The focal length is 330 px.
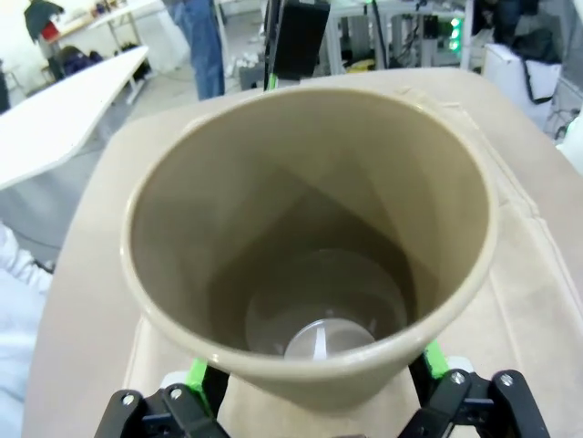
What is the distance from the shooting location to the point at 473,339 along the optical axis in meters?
0.194

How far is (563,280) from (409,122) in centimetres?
22.2

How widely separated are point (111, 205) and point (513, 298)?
0.396 metres

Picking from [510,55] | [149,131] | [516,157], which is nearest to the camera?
[516,157]

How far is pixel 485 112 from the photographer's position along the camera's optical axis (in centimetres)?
36.7

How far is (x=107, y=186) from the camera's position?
351 millimetres

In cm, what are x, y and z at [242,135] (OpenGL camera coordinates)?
(-2.2, 4.1, -12.7)

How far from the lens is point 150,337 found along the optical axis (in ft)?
0.733

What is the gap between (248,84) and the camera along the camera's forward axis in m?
1.850

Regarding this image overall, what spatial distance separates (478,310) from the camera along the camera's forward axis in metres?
0.207

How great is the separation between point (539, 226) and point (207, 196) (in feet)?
0.935

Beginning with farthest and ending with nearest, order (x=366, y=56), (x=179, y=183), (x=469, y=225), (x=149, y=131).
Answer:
(x=366, y=56) → (x=149, y=131) → (x=179, y=183) → (x=469, y=225)

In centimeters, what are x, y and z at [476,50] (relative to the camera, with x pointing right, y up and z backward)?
(139.8, 145.6, -202.7)

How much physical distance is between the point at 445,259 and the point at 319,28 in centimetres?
17.0

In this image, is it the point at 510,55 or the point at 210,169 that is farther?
the point at 510,55

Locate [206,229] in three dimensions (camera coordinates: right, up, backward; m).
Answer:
(-0.039, 0.003, -0.134)

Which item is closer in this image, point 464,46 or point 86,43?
point 464,46

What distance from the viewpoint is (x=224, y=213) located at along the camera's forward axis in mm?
141

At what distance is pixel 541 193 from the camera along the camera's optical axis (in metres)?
0.271

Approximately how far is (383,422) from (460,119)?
1.146 feet

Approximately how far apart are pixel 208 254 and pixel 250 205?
0.030m

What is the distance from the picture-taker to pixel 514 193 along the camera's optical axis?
275 millimetres

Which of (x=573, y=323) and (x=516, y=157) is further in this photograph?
(x=516, y=157)
